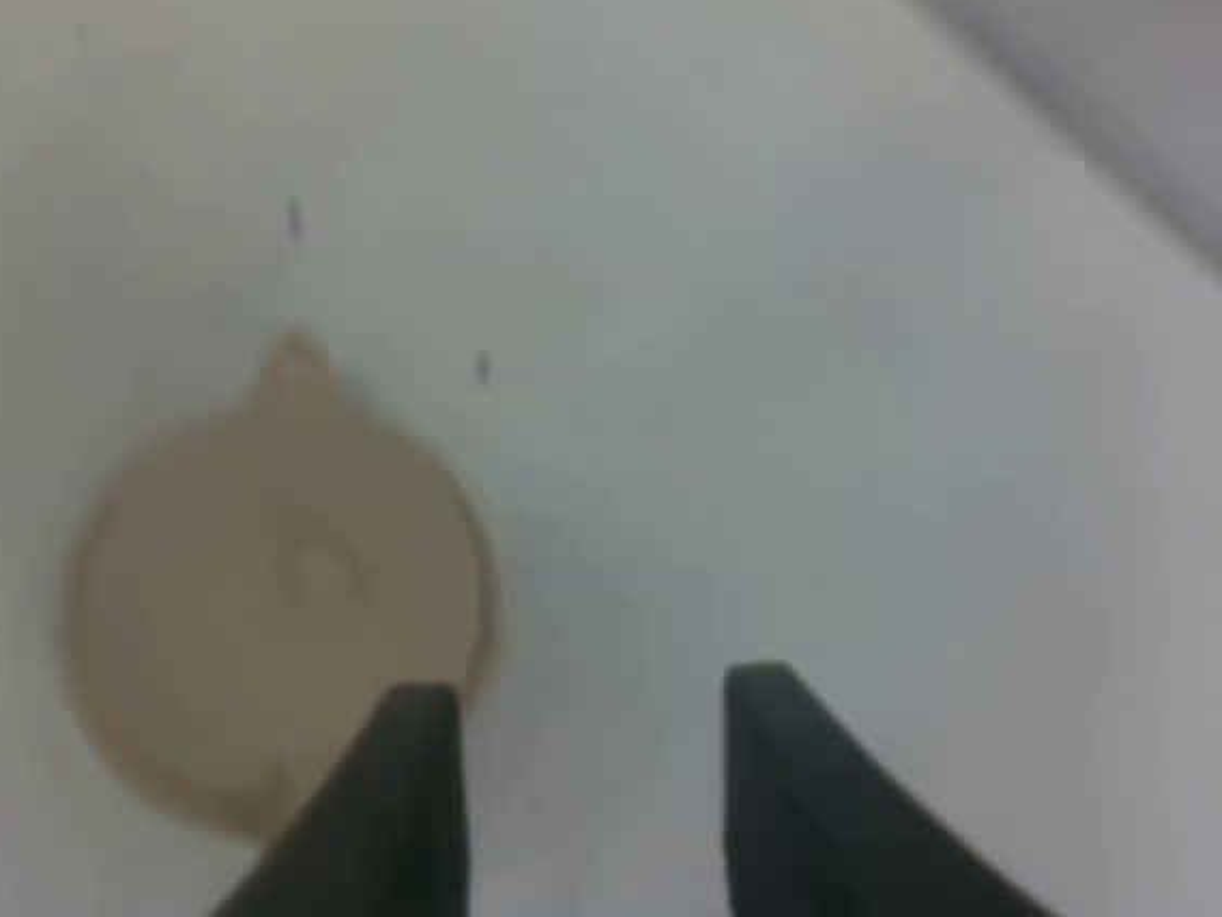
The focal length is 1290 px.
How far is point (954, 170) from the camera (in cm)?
43.4
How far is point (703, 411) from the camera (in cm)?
38.4
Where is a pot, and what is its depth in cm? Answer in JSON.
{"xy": [275, 585], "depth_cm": 33.5}
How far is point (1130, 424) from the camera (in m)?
0.423
